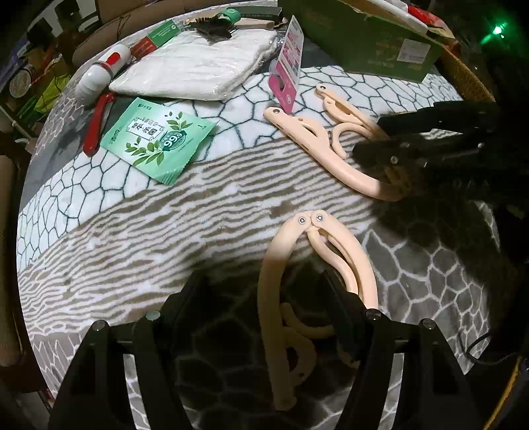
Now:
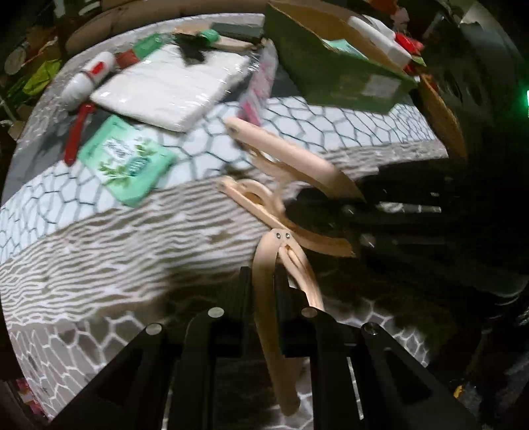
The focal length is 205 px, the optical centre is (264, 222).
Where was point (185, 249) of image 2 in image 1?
[240, 227]
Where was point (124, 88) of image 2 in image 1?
[146, 71]
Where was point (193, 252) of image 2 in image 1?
[251, 230]
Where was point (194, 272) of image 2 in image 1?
[254, 255]
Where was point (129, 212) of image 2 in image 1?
[166, 191]
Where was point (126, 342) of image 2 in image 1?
hidden
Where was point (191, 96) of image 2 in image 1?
[223, 66]
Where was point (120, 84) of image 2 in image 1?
[139, 69]
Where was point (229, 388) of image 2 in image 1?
[299, 394]
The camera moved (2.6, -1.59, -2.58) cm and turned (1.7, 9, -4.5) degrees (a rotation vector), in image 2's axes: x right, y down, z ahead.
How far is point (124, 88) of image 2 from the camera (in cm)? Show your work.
Same point in image 1: (146, 71)
Lens distortion: too large to triangulate
Depth ≈ 16.6 cm
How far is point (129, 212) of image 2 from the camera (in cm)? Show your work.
Same point in image 1: (166, 191)
Lens distortion: too large to triangulate
Depth ≈ 14.8 cm
